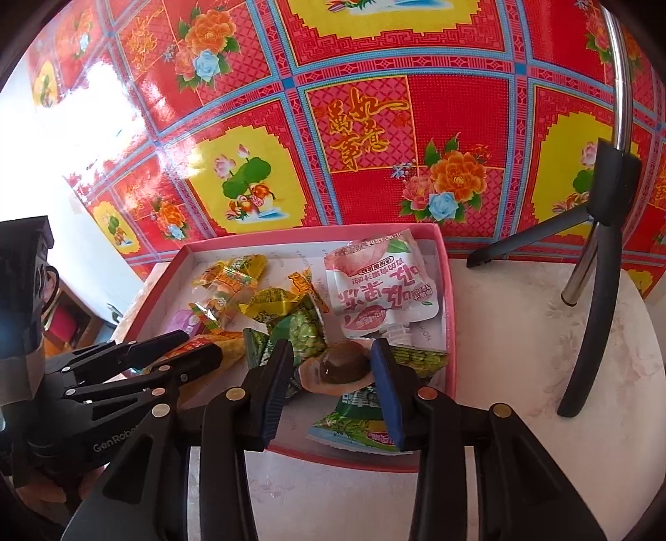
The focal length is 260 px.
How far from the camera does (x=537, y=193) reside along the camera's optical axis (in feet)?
0.449

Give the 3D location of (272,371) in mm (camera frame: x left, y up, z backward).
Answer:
(23, -35, -90)

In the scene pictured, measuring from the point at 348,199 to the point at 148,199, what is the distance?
0.789 ft

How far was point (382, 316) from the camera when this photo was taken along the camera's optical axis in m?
0.161

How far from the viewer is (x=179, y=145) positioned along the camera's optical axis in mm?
177

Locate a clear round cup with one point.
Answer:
[341,368]

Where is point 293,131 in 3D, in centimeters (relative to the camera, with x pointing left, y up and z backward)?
(2.8, 10.4, -15.7)

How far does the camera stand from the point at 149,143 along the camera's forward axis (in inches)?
6.96

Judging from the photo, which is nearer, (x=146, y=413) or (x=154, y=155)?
(x=146, y=413)

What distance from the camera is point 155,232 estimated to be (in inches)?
11.08

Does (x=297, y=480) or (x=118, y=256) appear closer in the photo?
(x=297, y=480)

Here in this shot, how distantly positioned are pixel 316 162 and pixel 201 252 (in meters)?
0.185

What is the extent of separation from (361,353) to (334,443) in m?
0.053

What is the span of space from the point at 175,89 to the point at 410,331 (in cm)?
26.2

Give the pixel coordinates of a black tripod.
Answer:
[607,294]

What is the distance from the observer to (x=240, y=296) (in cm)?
20.9

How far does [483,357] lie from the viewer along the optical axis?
0.142 meters

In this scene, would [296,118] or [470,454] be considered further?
[296,118]

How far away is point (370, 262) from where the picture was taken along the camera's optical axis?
17.8cm
